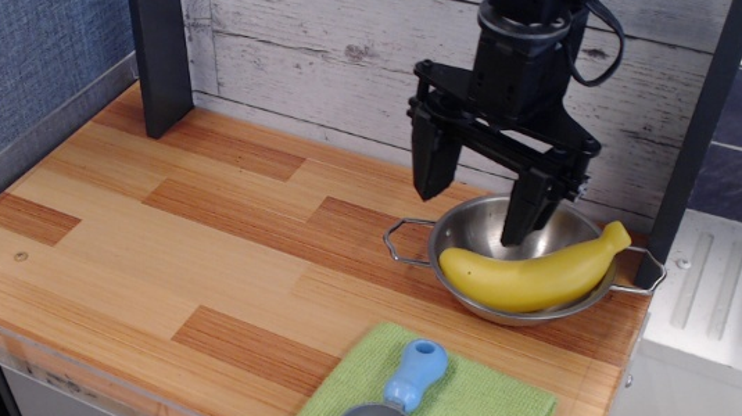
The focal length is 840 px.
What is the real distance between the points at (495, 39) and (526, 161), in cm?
6.1
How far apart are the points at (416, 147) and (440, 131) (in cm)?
1.8
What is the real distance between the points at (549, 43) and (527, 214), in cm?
8.2
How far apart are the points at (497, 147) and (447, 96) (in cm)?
3.8
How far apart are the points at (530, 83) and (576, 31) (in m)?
0.03
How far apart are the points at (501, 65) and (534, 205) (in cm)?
6.7
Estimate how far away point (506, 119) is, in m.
0.39
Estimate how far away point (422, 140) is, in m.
0.43
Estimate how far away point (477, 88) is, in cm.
39.3
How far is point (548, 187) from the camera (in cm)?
39.2
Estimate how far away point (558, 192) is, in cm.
39.6
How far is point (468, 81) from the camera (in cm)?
41.3
